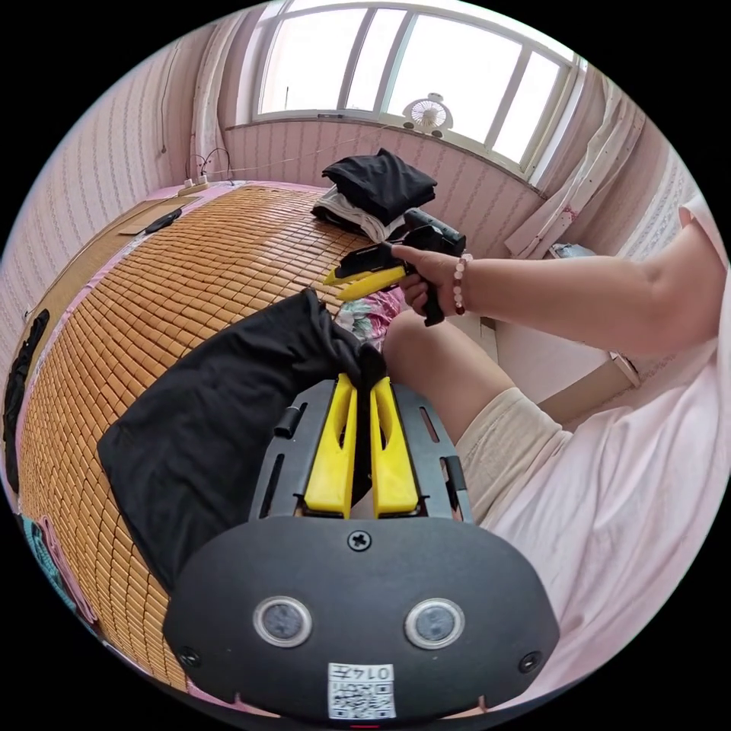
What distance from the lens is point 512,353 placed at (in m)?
1.051

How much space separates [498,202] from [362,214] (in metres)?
1.107

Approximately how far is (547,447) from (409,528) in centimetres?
20.6

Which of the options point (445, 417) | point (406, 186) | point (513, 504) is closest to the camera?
point (513, 504)

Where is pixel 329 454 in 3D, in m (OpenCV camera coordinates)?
(-0.014, 0.030, 0.074)

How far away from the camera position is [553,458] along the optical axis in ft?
0.486

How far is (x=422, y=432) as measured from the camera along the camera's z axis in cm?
8.3

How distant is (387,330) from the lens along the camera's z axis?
0.395m

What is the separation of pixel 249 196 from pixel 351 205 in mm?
553

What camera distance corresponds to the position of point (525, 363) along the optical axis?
90.7 centimetres

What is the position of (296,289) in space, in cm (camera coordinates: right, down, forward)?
(-13.8, -15.8, 37.7)

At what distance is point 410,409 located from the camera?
0.094 meters

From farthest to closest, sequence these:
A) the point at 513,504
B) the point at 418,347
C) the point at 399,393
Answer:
the point at 418,347
the point at 513,504
the point at 399,393

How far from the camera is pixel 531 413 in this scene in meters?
0.199

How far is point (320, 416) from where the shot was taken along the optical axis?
0.089 meters

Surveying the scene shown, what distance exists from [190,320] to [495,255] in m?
1.667

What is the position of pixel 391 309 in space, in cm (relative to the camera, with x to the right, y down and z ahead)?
(4.5, -12.8, 42.1)

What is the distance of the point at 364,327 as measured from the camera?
0.368 m

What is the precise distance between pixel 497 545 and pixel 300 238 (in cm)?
62.3

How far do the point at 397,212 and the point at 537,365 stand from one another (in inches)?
34.01

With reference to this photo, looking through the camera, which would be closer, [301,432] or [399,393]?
[301,432]

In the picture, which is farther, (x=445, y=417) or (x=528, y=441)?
(x=445, y=417)

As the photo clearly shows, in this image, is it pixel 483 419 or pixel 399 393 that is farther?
pixel 483 419
